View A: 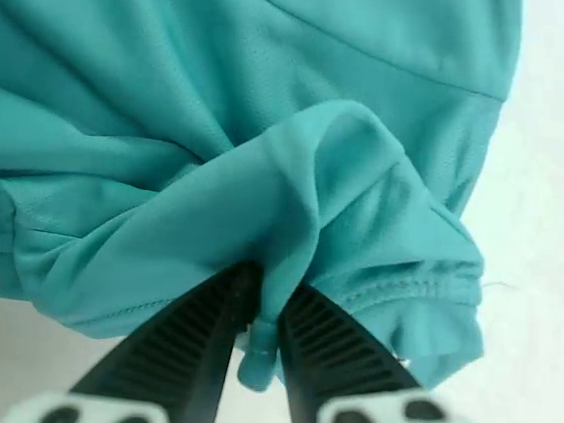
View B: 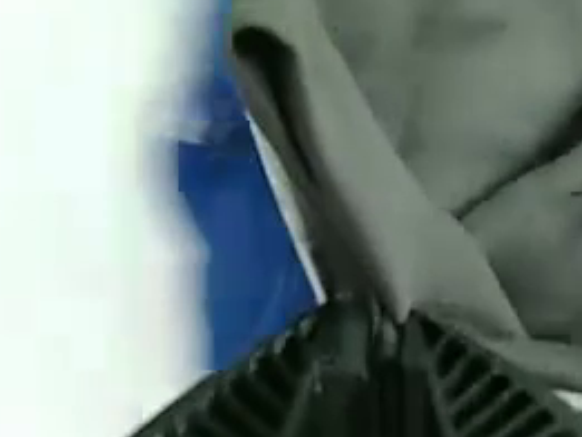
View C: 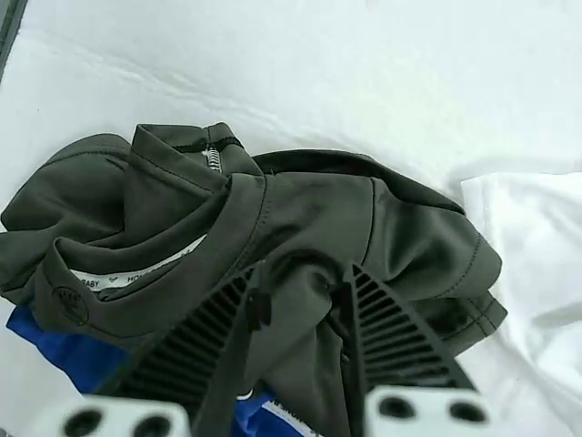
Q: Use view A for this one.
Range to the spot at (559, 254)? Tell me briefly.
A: It's roughly 16.1 centimetres from the lens.
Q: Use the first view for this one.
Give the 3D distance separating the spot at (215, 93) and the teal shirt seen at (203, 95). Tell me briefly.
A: About 0.4 centimetres, straight-line.
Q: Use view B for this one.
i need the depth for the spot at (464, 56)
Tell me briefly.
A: Looks like 20.7 centimetres.
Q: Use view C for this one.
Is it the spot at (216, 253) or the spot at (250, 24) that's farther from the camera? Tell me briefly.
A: It would be the spot at (250, 24).
